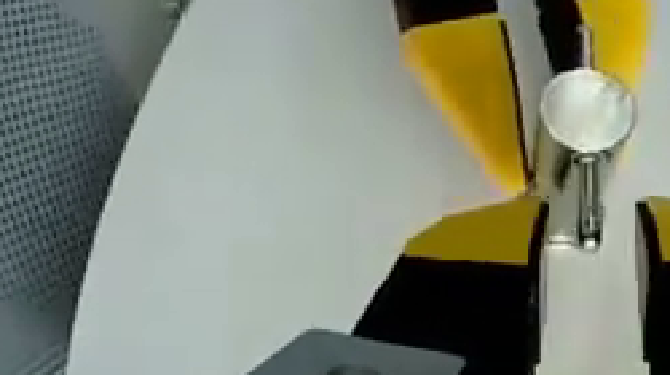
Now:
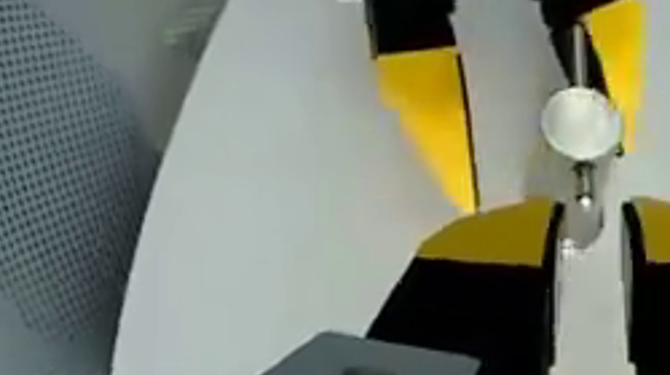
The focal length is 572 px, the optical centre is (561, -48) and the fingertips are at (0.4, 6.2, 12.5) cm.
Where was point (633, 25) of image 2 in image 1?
[637, 12]
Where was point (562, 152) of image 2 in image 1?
[562, 143]
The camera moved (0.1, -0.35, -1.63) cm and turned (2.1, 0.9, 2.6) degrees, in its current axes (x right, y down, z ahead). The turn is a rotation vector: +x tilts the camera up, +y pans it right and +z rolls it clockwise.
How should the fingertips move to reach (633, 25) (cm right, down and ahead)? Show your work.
Same point in image 1: (637, 12)
Lens distortion: small
Without the rotation = (637, 12) rotated by (-2.1, -0.9, -2.6) degrees = (631, 30)
Shift in y = 30 - 25 = 5 px, too small to triangulate
Depth ≈ 16.9 cm
Right of the camera = (x - centre x) × depth / focal length = (633 - 561) × 16.9 / 572 = 2.1 cm
Down from the camera = (y - centre y) × depth / focal length = (25 - (-48)) × 16.9 / 572 = 2.2 cm
Offset = (right, down, depth) - fingertips = (2.1, 2.2, 16.9) - (0.4, 6.2, 12.5) = (1.7, -4.0, 4.4) cm
Would the fingertips close on that exact spot? no
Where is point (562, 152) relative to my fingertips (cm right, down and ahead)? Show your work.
Same point in image 1: (562, 143)
Lens distortion: too large to triangulate
Depth ≈ 11.9 cm
Right of the camera ≈ 0.0 cm
Down from the camera ≈ 4.4 cm
Offset = (right, down, depth) - fingertips = (0.0, 4.4, 11.9) - (0.4, 6.2, 12.5) = (-0.4, -1.8, -0.6) cm
Would the fingertips close on that exact spot? no
